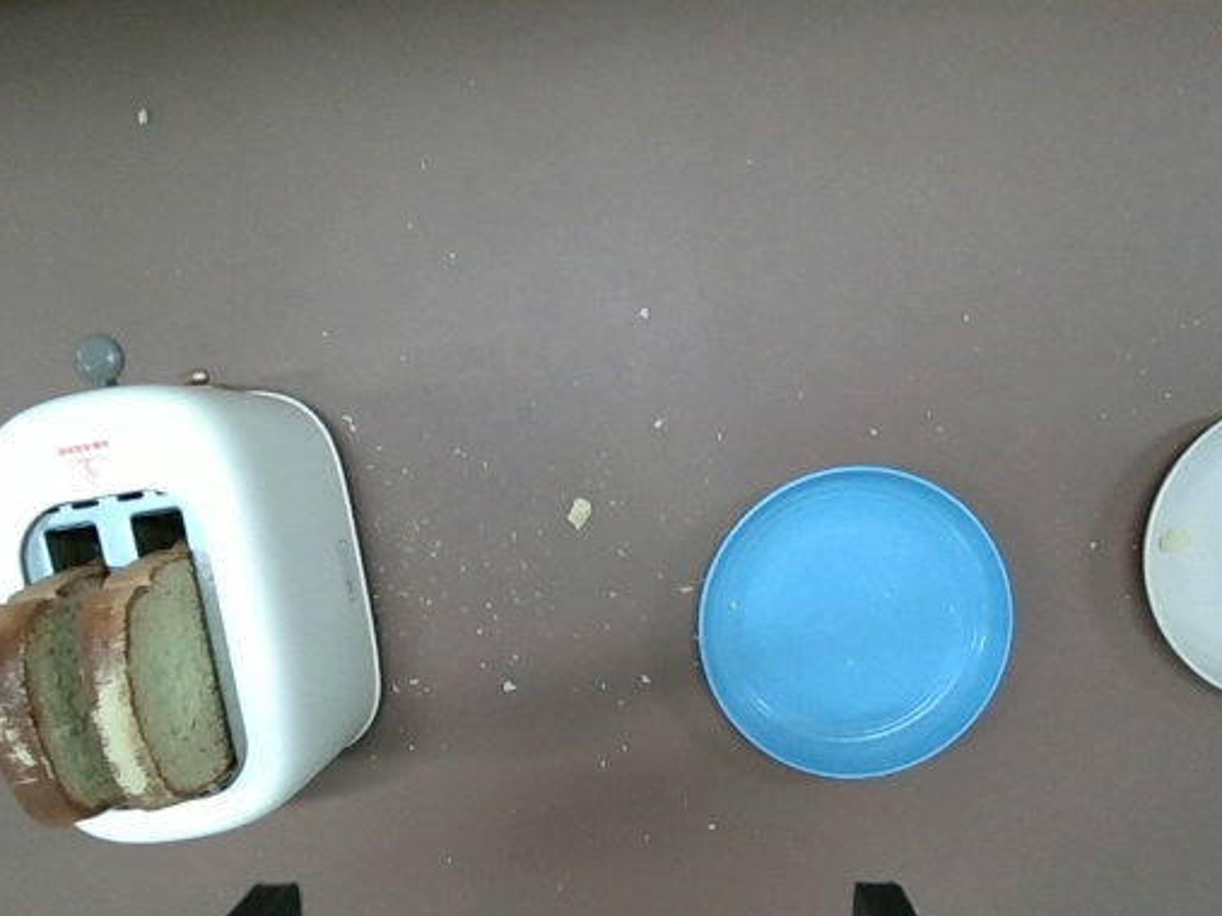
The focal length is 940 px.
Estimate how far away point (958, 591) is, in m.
0.597
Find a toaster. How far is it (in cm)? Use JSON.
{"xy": [114, 473], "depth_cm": 43.3}
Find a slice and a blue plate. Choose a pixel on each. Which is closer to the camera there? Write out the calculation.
Slice: at (34, 702), depth ≈ 37.6 cm
Blue plate: at (859, 589), depth ≈ 60.0 cm
Comparison: 37.6 < 60.0
Answer: slice
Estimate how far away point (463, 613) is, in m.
0.604
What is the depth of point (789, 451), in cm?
59.7
